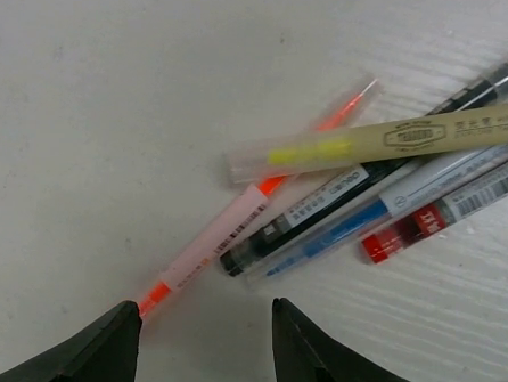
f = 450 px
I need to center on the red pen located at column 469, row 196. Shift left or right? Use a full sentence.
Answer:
Relative to the gripper, the red pen located at column 469, row 196 is on the right.
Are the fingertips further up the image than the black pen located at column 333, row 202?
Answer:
No.
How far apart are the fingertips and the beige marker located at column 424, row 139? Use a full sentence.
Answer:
The beige marker located at column 424, row 139 sits 8.5 cm from the gripper's fingertips.
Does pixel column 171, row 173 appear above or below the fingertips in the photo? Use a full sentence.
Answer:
In the photo, pixel column 171, row 173 is above the fingertips.
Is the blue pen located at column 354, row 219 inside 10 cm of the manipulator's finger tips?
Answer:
yes
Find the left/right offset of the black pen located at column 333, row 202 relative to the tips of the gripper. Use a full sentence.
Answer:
The sideways correction needed to align the end effector with the black pen located at column 333, row 202 is 4.3 cm right.
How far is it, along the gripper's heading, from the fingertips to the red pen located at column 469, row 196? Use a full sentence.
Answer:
Ignoring sideways offset, the red pen located at column 469, row 196 is ahead of the fingertips along the tool axis by 2.2 cm.
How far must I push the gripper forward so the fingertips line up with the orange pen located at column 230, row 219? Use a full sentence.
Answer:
Along the gripper's pointing direction, the orange pen located at column 230, row 219 lies ahead of the fingertips by 3.1 cm.
